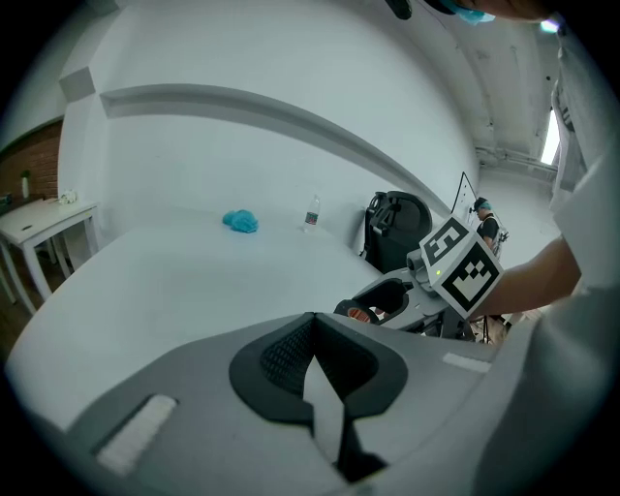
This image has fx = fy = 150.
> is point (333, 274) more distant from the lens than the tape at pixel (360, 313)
yes
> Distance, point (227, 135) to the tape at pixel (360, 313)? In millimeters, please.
1175 mm
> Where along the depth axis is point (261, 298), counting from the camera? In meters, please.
0.302 m
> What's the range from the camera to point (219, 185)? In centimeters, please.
84.7 cm
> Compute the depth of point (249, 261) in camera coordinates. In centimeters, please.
42.9 cm
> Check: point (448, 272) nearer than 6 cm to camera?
no
